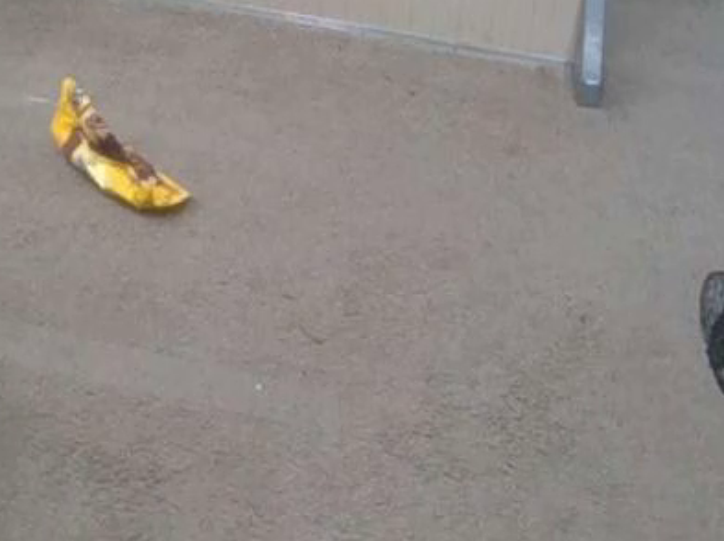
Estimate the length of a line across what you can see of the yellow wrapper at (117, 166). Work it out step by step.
Real size ≈ 17.5 cm
Opposite edges: (57, 107), (162, 210)
Size in pixels = √((162 - 57)² + (210 - 107)²) = 147 px
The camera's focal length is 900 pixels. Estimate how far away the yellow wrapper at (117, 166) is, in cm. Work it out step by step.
Distance from the camera = focal length · real size / size in pixels = 900 · 17.5 / 147 = 107.1 cm
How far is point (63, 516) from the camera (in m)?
0.65
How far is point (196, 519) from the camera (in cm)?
66.0
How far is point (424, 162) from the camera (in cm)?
114.4
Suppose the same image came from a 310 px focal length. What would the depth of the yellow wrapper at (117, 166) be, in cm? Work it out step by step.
Distance from the camera = focal length · real size / size in pixels = 310 · 17.5 / 147 = 36.9 cm
